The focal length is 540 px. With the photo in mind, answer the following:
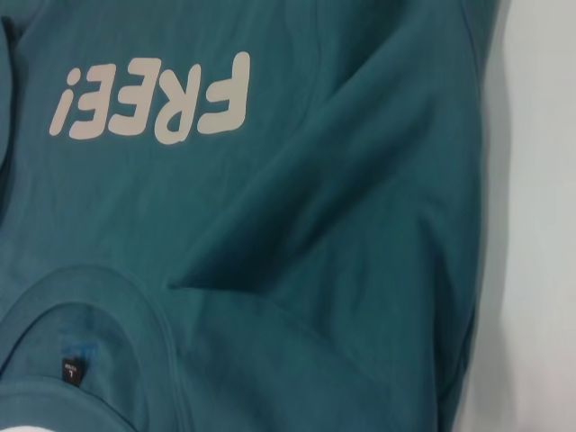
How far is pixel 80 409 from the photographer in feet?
1.075

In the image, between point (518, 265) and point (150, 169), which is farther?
point (150, 169)

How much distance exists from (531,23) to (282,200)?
0.447ft

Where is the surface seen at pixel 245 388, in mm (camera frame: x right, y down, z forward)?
(-23, 83, 267)

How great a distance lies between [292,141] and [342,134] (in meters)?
0.025

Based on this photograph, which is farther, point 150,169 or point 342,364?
point 150,169

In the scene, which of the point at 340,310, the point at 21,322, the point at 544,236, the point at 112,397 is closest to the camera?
the point at 544,236

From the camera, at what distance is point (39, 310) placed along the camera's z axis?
1.200 feet

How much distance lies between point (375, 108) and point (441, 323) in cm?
10.5

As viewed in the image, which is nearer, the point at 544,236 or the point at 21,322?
the point at 544,236

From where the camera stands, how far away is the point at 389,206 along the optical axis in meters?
0.252

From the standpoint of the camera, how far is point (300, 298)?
26.6 centimetres

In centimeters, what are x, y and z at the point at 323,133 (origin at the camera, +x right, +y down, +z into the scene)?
(1.5, -4.1, 26.1)

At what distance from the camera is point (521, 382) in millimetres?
216

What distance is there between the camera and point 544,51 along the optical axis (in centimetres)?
23.8

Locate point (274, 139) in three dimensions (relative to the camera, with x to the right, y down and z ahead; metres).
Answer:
(-0.010, -0.043, 0.297)

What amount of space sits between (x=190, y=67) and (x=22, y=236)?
0.174 meters

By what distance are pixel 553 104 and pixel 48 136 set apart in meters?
0.337

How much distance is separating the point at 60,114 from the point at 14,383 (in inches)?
7.46

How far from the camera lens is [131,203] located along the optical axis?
0.343 meters

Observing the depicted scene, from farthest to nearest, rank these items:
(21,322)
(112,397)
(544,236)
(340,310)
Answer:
(21,322) → (112,397) → (340,310) → (544,236)

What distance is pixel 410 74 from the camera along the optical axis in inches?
10.29

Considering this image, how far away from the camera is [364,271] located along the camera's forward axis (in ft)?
0.826
